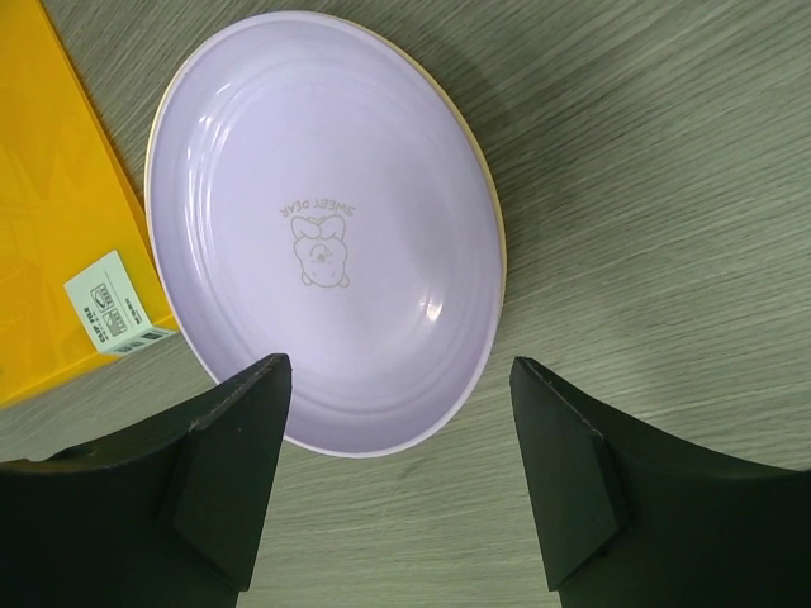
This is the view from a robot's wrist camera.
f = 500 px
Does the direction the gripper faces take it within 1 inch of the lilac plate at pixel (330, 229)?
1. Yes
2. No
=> 2. No
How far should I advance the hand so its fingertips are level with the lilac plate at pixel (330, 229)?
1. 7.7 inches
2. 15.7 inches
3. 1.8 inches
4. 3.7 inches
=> 4. 3.7 inches
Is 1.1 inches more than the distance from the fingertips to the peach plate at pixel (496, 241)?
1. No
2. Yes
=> 1. No
